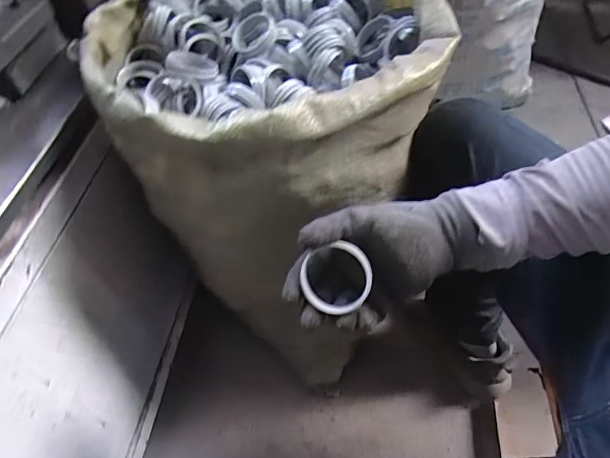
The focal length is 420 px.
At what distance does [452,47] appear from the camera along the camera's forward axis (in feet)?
1.463

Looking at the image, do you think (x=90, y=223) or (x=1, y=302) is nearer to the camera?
(x=1, y=302)

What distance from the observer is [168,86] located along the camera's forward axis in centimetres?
49.0

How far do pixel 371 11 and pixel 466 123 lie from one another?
0.215 m

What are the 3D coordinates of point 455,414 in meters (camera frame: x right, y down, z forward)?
(0.266, 0.327, 0.747)

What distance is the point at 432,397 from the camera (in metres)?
0.771

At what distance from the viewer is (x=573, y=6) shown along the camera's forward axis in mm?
1456

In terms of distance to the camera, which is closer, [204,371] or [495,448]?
[495,448]

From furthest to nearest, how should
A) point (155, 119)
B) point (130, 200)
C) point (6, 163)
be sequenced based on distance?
point (130, 200) > point (6, 163) > point (155, 119)

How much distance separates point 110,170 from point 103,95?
0.534ft

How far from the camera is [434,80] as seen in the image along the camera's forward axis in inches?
17.29

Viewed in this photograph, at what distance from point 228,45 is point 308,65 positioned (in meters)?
0.123

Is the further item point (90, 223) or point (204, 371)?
point (204, 371)

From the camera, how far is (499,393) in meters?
0.728

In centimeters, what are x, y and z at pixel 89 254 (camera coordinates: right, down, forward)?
(-26.4, 3.1, 51.9)

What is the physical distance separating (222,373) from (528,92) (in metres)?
1.156

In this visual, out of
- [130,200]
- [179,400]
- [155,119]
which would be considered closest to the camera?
[155,119]

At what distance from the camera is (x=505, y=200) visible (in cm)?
36.7

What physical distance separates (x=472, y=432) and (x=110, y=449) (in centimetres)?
57.1

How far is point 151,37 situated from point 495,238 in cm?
49.4

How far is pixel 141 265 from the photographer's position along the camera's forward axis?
0.637 metres

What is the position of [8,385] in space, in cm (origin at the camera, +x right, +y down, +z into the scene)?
(-27.9, 14.7, 39.8)

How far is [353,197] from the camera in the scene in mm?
479
